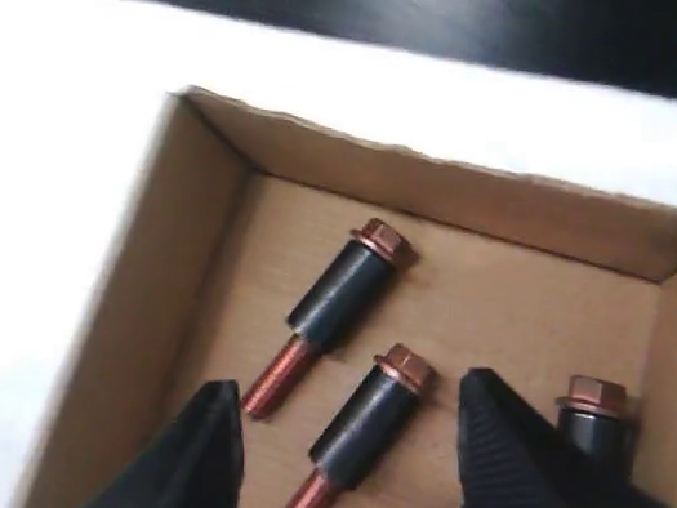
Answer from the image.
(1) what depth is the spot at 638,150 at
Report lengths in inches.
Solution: 8.6in
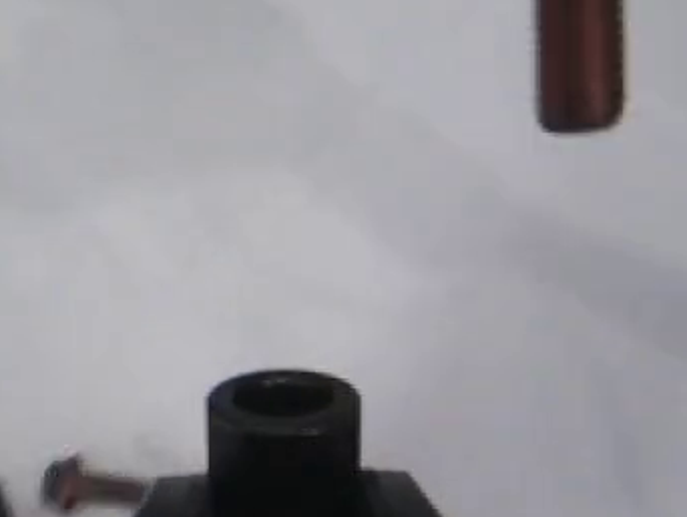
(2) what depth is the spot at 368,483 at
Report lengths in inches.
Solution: 4.4in
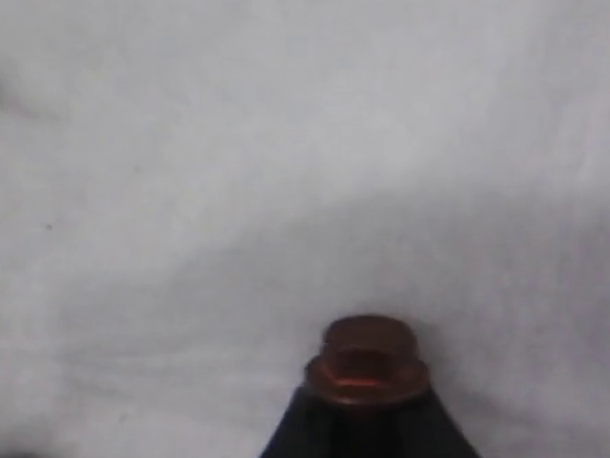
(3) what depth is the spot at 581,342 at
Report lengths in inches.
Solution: 4.7in
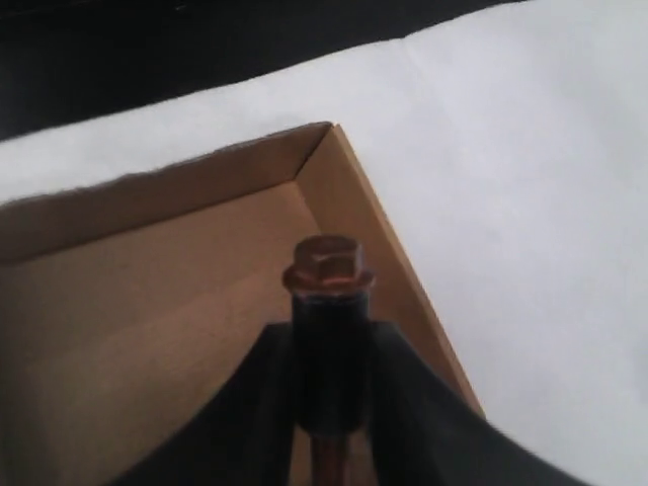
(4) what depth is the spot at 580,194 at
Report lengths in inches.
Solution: 11.9in
